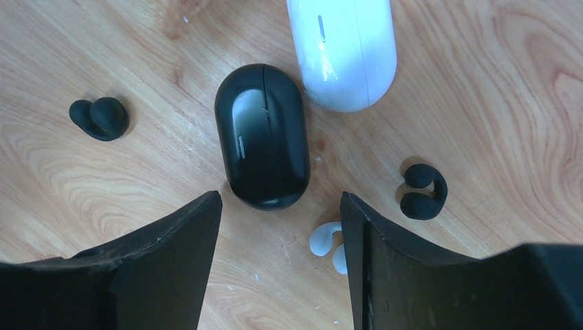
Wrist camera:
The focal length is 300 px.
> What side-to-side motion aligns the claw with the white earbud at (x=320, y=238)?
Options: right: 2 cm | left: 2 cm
right: 2 cm
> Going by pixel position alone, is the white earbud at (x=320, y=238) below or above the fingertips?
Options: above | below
below
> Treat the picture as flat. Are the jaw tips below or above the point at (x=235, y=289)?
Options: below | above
above
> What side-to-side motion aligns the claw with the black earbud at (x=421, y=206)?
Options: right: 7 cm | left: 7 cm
right: 7 cm
